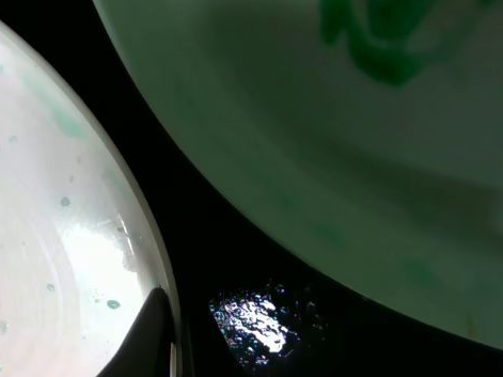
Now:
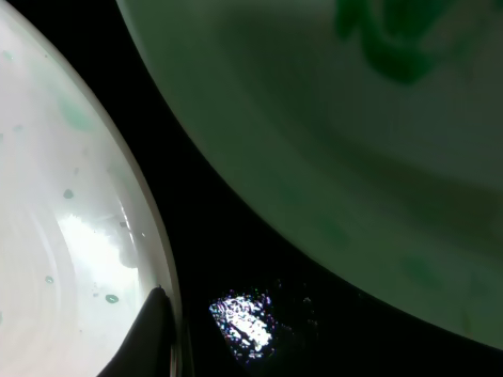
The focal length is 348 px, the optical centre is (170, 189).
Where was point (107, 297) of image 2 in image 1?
[108, 303]
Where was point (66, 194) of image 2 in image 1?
[63, 202]
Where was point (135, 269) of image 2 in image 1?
[134, 273]
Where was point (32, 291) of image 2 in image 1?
[37, 300]
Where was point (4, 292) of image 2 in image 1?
[10, 301]
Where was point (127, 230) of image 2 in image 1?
[125, 234]
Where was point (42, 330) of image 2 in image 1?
[48, 339]
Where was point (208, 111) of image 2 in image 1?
[201, 114]
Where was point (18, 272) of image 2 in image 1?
[23, 282]
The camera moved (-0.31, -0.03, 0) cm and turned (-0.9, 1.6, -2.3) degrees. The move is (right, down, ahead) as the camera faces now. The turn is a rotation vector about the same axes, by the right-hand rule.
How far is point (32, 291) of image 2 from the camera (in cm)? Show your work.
In image 1: (37, 300)
Lens distortion: small
Corrected for the turn = (37, 300) rotated by (0.9, -1.6, 2.3) degrees = (22, 290)
Parallax in x = 22 - 32 = -10 px
Pixels from centre = 22 - 170 = -148 px
Depth = (focal length * move right - pixels from centre * move ahead) / parallax = (348 * (-0.31) - (-148) * 0) / (-10) = (-107.88 - 0) / (-10) = -107.88 / (-10) = 10.8 cm
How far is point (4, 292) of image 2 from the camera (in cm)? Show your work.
In image 1: (10, 301)
Lens distortion: small
Corrected for the turn = (10, 301) rotated by (0.9, -1.6, 2.3) degrees = (-5, 290)
Parallax in x = -5 - 4 = -9 px, too small to triangulate
Estimated depth ~ 11.4 cm
